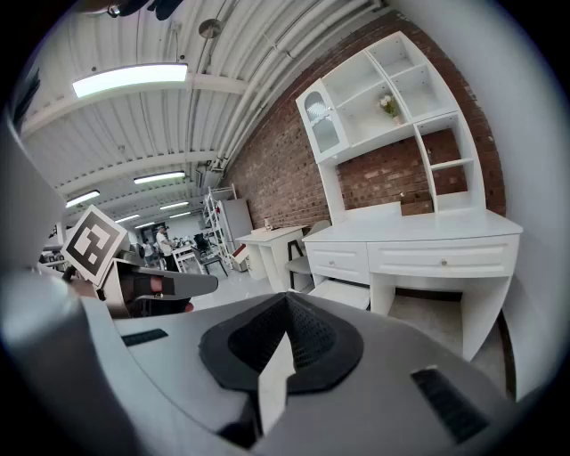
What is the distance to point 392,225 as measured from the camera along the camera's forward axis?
59.9cm

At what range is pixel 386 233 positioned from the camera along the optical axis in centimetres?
52.0

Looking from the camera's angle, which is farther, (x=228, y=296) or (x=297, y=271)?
(x=228, y=296)

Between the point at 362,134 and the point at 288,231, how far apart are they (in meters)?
1.190

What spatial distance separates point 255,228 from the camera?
2.885 meters

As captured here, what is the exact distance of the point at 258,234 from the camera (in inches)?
78.74

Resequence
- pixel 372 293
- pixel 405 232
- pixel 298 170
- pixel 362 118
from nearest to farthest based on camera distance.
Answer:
1. pixel 405 232
2. pixel 372 293
3. pixel 362 118
4. pixel 298 170

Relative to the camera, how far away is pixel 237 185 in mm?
3123

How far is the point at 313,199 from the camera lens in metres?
1.516

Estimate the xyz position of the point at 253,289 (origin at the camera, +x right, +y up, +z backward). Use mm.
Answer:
(-478, -924, -1833)

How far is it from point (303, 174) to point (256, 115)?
1234 mm

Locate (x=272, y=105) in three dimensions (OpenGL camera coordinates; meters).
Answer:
(-0.205, 1.772, -1.565)

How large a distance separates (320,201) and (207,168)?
334.9 centimetres

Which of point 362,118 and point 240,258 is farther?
point 240,258

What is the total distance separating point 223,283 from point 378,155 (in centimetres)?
284.2

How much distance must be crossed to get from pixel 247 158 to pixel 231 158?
829 millimetres

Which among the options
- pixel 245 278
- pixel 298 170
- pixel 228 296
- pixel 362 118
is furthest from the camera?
pixel 245 278

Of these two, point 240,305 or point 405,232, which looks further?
point 405,232

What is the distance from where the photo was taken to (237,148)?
253.6 centimetres

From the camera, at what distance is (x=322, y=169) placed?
3.340 feet

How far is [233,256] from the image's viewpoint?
6.471 ft

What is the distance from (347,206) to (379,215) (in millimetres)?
345

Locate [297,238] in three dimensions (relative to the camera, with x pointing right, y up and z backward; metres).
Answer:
(0.127, -0.133, -1.549)
